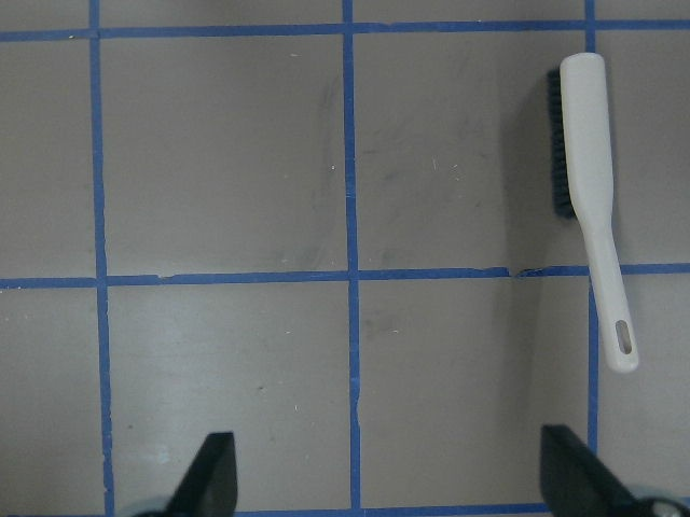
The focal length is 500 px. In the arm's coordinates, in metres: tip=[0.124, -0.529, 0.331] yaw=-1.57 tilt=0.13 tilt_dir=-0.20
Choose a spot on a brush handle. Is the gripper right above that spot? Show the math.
Brush handle: at (619, 344)
Where the gripper would land: (354, 328)
Error right in the image ≈ 0.217 m
Error up in the image ≈ -0.010 m
Image right, in the arm's axes = (cos(yaw), sin(yaw)) = (cos(-1.57), sin(-1.57)) = (0.001, -1.000)
Image up, in the arm's axes = (-sin(yaw), cos(yaw)) = (1.000, 0.001)
Move = error right × image right + error up × image up = 0.217 × (0.001, -1.000) + (-0.010) × (1.000, 0.001) = (-0.010, -0.217) m
Goal = tip + move = (0.124, -0.529) + (-0.010, -0.217) = (0.114, -0.746) m
Distance to move = √((-0.010)² + (-0.217)²) = 0.217 m
Lined up (within 0.02 m)? 0.217 ≥ 0.02, so no
